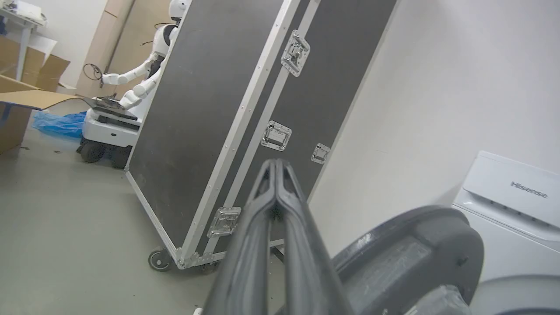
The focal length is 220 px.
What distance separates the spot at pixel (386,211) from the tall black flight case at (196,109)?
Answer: About 100.2 centimetres
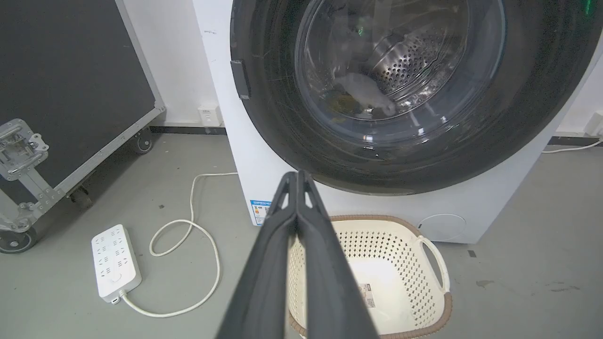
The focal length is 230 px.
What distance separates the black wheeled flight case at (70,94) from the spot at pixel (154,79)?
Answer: About 39.6 centimetres
